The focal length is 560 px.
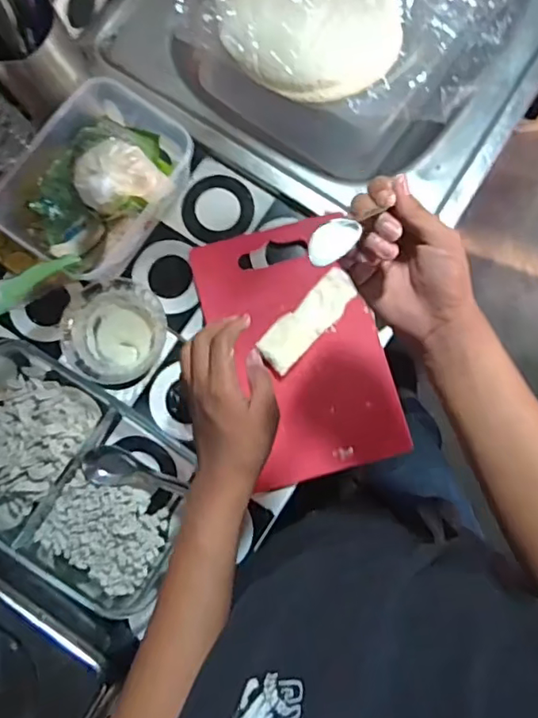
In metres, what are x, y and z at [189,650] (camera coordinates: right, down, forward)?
(-0.056, 0.207, 0.435)

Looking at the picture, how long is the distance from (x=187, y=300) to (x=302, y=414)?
18.5 centimetres

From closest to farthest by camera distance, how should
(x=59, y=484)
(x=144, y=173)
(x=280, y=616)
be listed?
(x=280, y=616), (x=144, y=173), (x=59, y=484)

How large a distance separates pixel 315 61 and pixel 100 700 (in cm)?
64.8

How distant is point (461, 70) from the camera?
1.706 feet

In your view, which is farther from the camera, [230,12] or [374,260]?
[230,12]

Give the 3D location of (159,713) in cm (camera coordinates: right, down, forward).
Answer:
(-7.4, 24.0, 41.9)

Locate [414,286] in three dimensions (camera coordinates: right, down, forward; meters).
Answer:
(0.110, -0.057, 0.413)

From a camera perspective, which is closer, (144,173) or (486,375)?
(486,375)

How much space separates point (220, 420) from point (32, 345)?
0.274 meters

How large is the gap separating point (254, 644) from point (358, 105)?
0.546m

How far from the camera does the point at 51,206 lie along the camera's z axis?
626mm

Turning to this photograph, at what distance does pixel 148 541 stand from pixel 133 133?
1.449 ft

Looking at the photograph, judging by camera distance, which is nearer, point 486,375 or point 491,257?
point 486,375

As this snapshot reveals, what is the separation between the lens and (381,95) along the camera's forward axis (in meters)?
0.619

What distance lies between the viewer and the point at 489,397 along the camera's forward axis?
0.413 m

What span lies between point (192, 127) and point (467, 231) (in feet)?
3.476

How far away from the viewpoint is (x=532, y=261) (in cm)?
146.6

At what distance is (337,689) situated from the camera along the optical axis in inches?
12.00

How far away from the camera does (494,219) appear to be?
1.477m

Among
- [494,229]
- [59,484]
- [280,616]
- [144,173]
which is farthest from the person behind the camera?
[494,229]

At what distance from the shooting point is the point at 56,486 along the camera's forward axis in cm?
61.2

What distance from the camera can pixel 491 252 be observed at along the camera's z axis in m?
1.485
